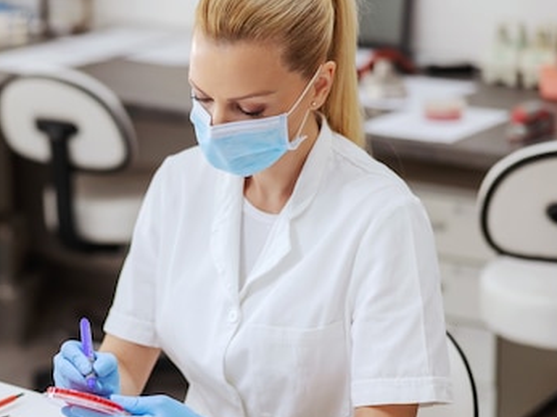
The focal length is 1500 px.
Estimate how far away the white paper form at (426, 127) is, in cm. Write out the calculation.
Endpoints: (365, 130), (507, 121)
True span: about 30.6 cm
Span in the image = sqrt((507 - 365)^2 + (130 - 121)^2) = 142 px
Distance from the camera = focal length * true span / span in the image = 1500 * 30.6 / 142 = 323.2 cm
